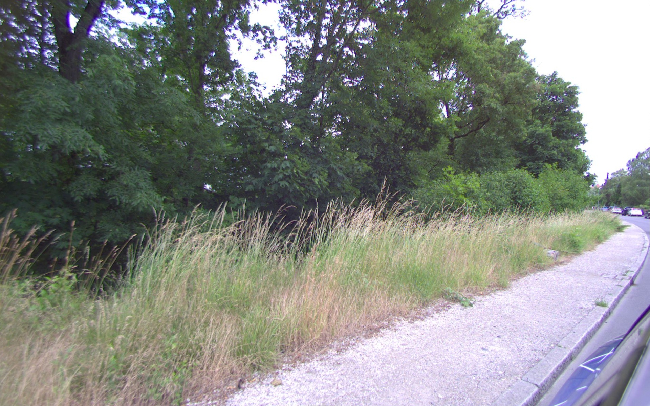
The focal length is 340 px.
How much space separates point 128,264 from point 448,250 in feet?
27.3

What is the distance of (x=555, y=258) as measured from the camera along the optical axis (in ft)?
26.0

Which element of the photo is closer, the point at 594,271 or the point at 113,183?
the point at 113,183

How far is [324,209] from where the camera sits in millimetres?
9762

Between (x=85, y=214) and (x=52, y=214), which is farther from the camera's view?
(x=85, y=214)

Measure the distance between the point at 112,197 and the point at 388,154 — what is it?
333 inches

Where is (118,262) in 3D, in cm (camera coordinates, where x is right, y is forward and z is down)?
(-570, 948, 172)

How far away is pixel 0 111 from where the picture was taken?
5.39 metres

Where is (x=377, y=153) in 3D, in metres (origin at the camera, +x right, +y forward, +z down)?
(2.04, 12.06, -1.57)

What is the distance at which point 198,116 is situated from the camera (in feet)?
22.9

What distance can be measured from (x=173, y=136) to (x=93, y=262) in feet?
11.1

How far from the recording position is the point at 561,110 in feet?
84.2

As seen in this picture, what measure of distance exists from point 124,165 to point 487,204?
9337mm

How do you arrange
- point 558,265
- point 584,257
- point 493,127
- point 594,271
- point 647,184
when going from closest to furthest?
point 594,271, point 558,265, point 584,257, point 493,127, point 647,184

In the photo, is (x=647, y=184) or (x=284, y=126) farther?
(x=647, y=184)

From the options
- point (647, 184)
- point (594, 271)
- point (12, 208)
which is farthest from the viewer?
point (647, 184)

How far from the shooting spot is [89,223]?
6658 mm

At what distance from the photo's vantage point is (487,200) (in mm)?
10607

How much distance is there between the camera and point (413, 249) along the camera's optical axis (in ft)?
19.8

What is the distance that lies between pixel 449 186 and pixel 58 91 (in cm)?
869

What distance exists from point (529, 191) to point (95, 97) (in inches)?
514

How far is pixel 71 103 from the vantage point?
197 inches

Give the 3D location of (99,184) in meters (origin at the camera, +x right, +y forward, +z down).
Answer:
(-4.18, 6.34, -0.26)
